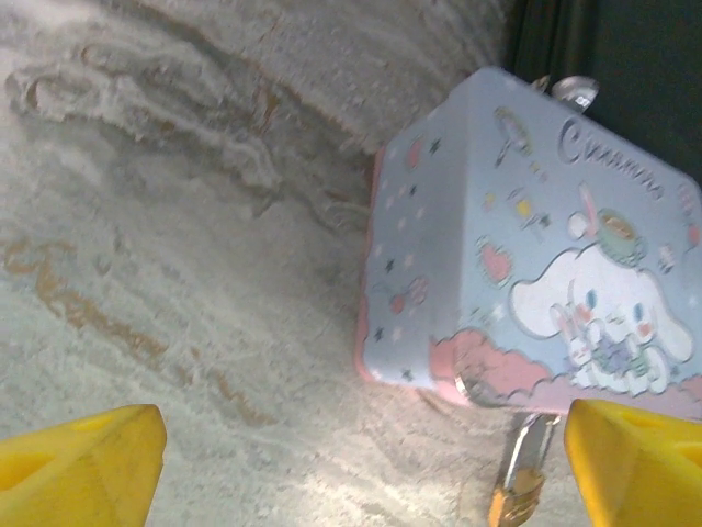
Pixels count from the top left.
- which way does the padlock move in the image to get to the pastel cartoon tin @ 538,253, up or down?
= up
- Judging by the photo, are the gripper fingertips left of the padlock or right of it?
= left
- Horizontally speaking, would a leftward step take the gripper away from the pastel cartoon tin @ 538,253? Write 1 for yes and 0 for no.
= 1
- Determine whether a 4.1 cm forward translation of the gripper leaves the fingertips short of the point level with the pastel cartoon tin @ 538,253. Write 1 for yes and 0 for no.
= 1
